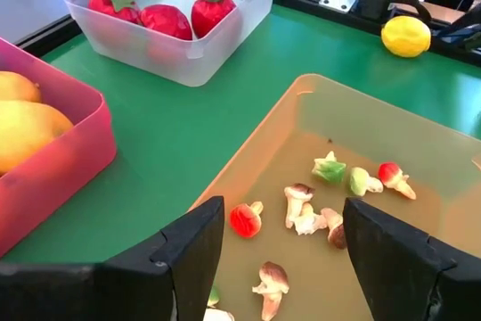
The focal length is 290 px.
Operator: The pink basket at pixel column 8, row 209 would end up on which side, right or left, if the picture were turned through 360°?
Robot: left
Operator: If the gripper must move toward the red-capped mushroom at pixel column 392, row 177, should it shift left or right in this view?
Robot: right
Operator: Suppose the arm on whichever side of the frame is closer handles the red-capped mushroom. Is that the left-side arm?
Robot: no
